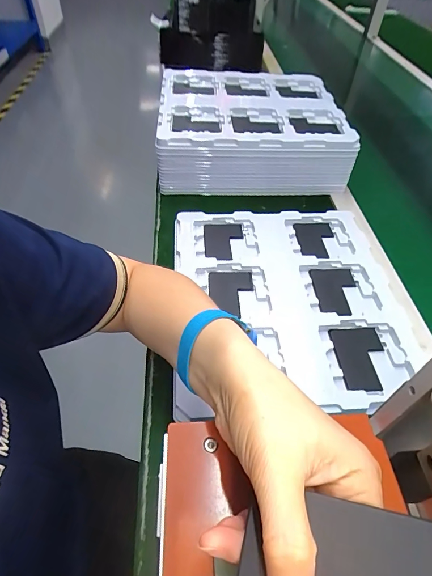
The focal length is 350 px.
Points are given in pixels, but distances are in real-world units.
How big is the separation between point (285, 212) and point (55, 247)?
0.36m

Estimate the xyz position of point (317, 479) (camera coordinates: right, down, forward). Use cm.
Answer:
(4.7, 8.8, 16.0)

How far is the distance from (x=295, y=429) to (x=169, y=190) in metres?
0.50

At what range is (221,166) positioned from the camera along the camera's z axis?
0.56m

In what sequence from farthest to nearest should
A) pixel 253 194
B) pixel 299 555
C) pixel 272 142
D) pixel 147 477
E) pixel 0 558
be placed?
pixel 253 194 > pixel 272 142 > pixel 147 477 > pixel 0 558 > pixel 299 555

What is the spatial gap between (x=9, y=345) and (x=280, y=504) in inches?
8.03

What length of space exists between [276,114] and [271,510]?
59.0 cm

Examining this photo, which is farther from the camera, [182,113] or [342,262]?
[182,113]

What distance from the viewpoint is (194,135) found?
53.6 centimetres

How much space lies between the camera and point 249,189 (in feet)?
1.94

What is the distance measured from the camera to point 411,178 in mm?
1154

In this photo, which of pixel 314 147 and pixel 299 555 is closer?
pixel 299 555

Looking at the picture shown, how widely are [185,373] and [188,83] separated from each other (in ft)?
2.10

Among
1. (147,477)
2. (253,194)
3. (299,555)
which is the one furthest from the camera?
(253,194)

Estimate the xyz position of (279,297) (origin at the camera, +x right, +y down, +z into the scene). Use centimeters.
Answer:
(8.0, 1.2, 43.9)

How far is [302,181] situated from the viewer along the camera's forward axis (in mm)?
583

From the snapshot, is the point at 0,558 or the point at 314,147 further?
the point at 314,147

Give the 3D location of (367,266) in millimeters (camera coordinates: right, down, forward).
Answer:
(207, -30, 475)

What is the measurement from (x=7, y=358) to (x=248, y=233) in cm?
36.5

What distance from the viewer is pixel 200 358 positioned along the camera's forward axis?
0.762 ft

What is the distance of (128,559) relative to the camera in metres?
0.43

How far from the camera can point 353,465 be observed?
0.522ft

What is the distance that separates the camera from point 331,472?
0.16m
